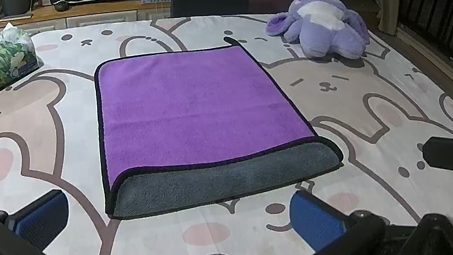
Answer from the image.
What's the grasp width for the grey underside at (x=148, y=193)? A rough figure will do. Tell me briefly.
4 centimeters wide.
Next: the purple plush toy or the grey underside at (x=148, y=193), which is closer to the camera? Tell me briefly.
The grey underside, by the look of it.
